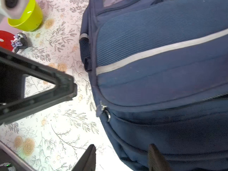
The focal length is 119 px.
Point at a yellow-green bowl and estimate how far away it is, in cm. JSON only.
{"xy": [27, 17], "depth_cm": 40.2}
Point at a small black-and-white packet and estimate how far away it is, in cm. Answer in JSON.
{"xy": [19, 41], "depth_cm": 37.8}
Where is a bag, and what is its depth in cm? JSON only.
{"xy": [193, 90], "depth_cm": 11.1}
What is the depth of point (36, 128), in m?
0.310
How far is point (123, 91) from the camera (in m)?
0.126
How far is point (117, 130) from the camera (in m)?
0.139
